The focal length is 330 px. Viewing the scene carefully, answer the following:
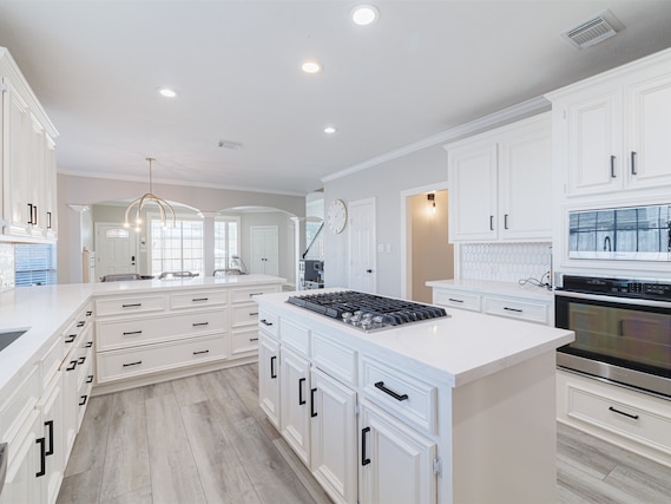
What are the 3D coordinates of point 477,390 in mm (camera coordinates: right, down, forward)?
(476, 462, 1098)

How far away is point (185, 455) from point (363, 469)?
136cm

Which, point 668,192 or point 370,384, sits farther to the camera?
point 668,192

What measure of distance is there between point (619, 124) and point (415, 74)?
135cm

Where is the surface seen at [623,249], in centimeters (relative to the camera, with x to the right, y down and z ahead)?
(174, -1, 196)

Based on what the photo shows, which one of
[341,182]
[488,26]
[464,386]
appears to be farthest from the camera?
[341,182]

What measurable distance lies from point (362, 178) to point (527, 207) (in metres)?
2.84

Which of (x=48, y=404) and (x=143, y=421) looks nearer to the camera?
(x=48, y=404)

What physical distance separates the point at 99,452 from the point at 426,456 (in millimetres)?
2179

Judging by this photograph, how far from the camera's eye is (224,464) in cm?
203

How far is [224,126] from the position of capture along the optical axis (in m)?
3.58

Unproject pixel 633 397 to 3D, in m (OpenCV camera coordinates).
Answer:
(1.81, 0.88, 1.96)

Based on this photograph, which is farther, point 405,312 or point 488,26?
point 488,26

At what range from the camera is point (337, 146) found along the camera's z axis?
4320 millimetres

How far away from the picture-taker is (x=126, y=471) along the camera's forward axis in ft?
6.48

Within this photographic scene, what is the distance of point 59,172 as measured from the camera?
537 centimetres

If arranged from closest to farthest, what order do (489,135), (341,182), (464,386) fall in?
1. (464,386)
2. (489,135)
3. (341,182)

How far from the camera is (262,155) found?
467 cm

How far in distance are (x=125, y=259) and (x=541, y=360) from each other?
379 inches

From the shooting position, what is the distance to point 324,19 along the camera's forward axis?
186 centimetres

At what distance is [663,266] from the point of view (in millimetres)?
1808

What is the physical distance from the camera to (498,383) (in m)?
1.17

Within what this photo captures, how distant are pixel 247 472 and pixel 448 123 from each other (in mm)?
3479
